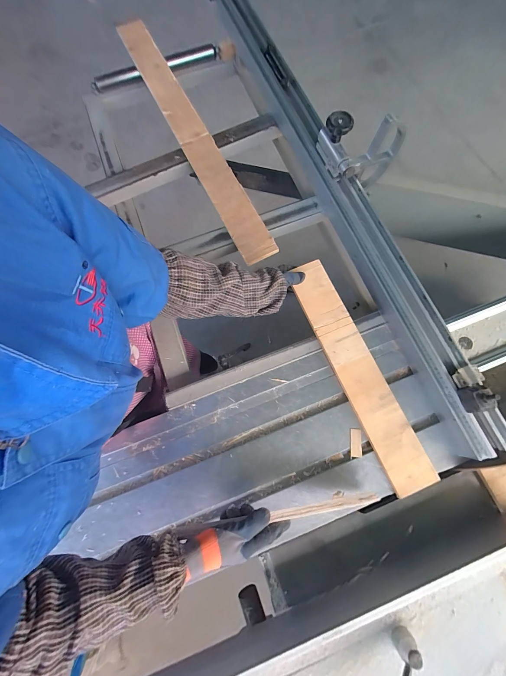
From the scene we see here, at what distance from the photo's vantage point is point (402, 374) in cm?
57.9

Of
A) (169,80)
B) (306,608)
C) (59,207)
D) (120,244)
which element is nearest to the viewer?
(59,207)

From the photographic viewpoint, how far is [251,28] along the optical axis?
717mm

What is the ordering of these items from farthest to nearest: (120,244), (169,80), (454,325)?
(169,80)
(454,325)
(120,244)

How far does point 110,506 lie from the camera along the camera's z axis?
51.7 cm

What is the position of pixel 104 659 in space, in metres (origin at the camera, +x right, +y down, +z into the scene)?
(-0.591, 1.279, 1.036)

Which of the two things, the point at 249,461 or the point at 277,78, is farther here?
the point at 277,78

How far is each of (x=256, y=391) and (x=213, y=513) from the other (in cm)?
26.0

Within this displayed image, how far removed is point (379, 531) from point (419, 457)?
16.1 cm

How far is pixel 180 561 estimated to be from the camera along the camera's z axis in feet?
1.187

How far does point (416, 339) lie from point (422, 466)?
25.1 centimetres

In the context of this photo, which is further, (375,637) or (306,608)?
(306,608)

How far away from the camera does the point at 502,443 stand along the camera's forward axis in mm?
481

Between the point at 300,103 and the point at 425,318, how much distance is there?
62.8 cm

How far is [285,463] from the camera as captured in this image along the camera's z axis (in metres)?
0.531

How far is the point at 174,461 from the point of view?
0.548m

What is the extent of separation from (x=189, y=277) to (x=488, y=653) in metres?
0.790

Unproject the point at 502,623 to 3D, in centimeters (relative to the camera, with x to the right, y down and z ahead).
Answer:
(41.5, 47.4, 43.3)

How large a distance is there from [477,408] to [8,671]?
71.1cm

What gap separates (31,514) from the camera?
0.712ft

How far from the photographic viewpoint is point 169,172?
2.366 feet

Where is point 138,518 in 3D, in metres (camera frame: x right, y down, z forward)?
(-0.225, 0.354, 0.510)

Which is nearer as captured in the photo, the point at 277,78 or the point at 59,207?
the point at 59,207
